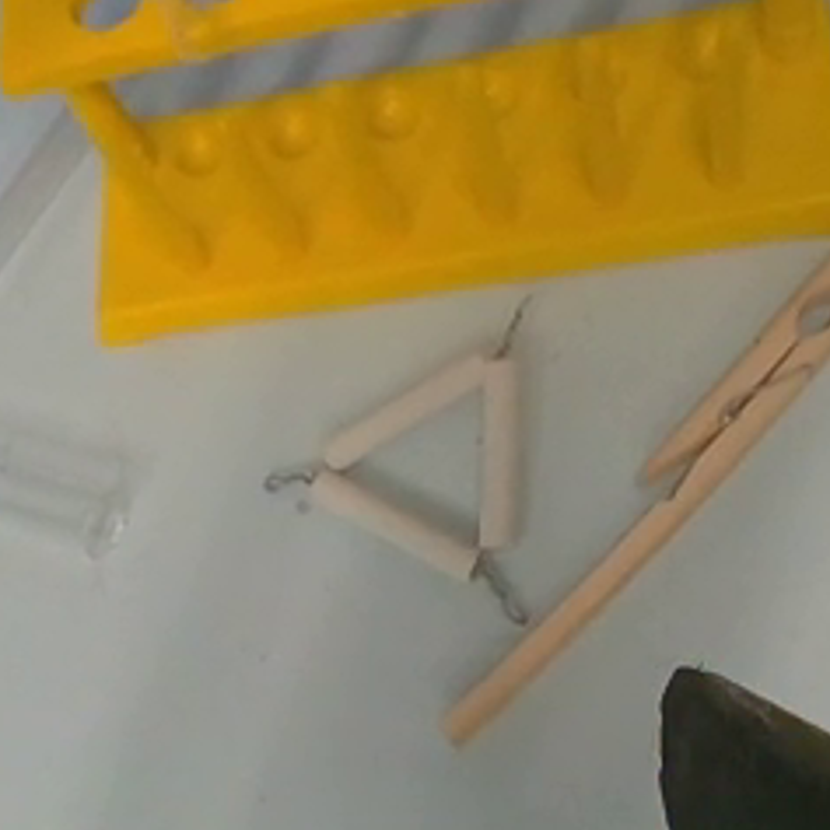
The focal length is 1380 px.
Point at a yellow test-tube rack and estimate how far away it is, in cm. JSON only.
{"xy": [695, 131], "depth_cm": 39.7}
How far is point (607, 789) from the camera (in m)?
0.358
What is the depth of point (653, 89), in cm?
40.5
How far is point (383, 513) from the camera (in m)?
0.394
